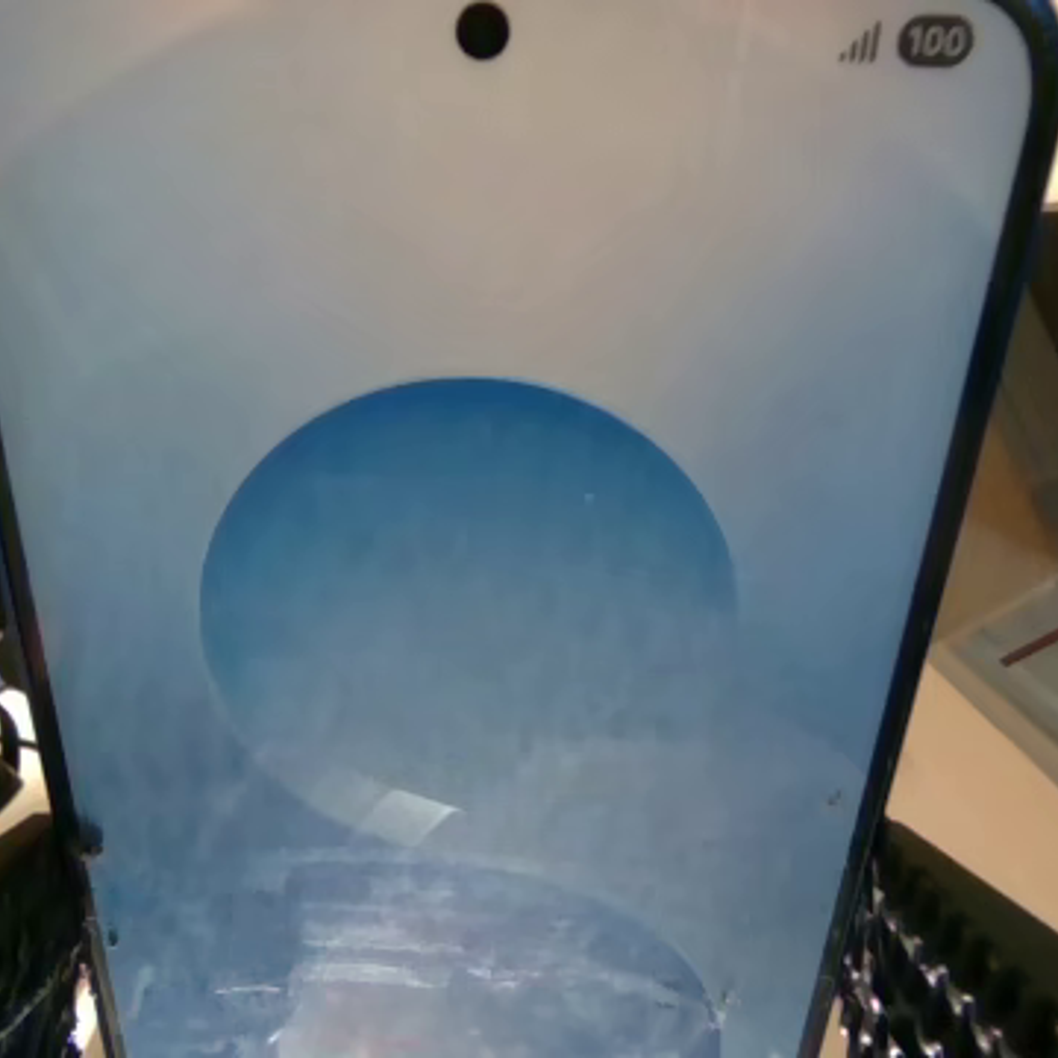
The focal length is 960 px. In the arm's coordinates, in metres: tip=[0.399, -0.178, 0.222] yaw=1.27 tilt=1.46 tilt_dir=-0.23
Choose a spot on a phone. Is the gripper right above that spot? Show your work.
Phone: pixel (483, 304)
Going straight down, the gripper lands at: (464, 867)
Offset right in the image ≈ 0.032 m
Offset up in the image ≈ 0.009 m
Image right, in the arm's axes = (cos(yaw), sin(yaw)) = (cos(1.27), sin(1.27)) = (0.296, 0.955)
Image up, in the arm's axes = (-sin(yaw), cos(yaw)) = (-0.955, 0.296)
Move = offset right × image right + offset up × image up = 0.032 × (0.296, 0.955) + 0.009 × (-0.955, 0.296) = (0.001, 0.033) m
Target = tip + move = (0.399, -0.178) + (0.001, 0.033) = (0.400, -0.145) m
Distance to move = √(0.001² + 0.033²) = 0.033 m
Lined up (within 0.02 m)? 0.033 ≥ 0.02, so no
